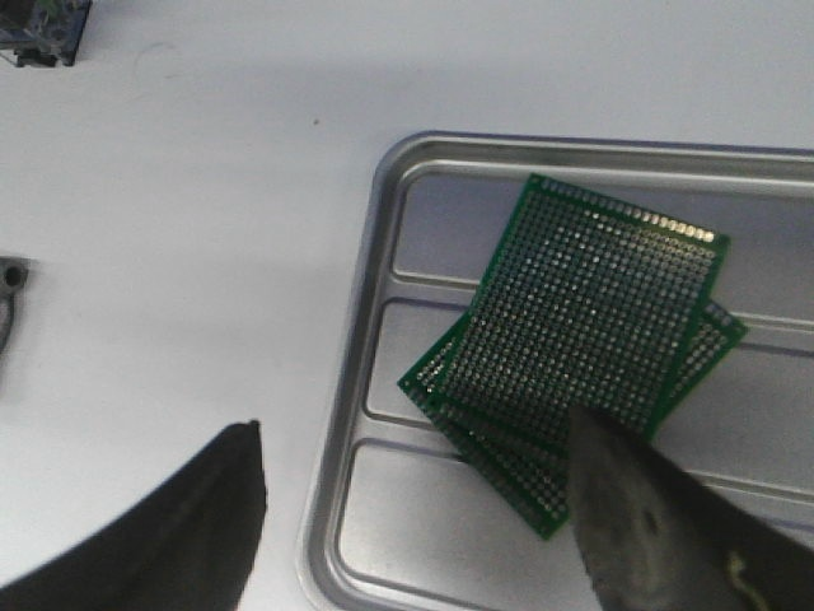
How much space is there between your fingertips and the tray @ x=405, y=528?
Distance is 7.5 cm.

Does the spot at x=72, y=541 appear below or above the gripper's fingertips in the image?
In the image, the spot at x=72, y=541 is below the gripper's fingertips.

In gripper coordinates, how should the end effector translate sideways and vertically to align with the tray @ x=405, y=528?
It's 0.3 cm left and 5.7 cm down.

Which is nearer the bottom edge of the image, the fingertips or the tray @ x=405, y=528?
The tray @ x=405, y=528 is nearer the bottom of the image than the fingertips.

